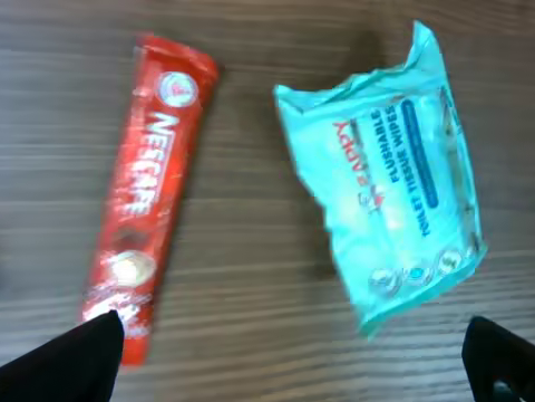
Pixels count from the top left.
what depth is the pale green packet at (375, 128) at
14.9 centimeters.

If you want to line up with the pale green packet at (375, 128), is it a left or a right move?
Right.

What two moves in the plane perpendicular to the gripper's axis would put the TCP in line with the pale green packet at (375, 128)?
Right: 3.3 centimeters, up: 3.6 centimeters.

